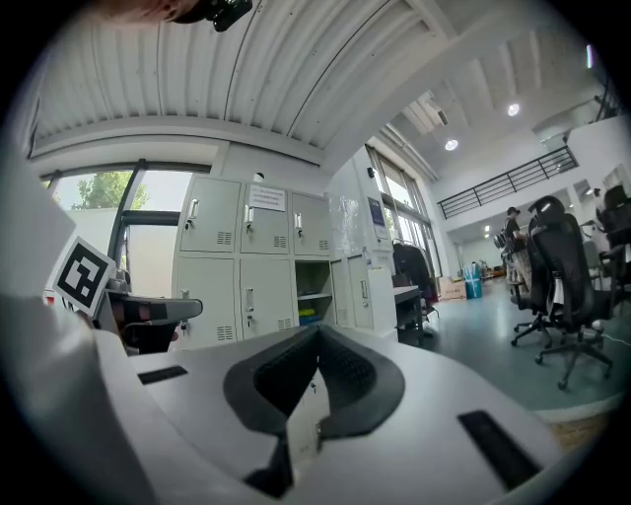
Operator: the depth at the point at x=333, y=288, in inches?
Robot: 36.5 inches.
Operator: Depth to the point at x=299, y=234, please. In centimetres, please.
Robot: 89.0 centimetres.
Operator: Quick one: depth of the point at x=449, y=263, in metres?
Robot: 3.950 metres.
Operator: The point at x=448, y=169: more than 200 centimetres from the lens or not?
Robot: Yep.
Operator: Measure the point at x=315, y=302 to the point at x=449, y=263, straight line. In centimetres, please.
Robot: 510.8 centimetres.
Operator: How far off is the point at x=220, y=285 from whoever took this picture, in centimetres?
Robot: 60.5 centimetres.
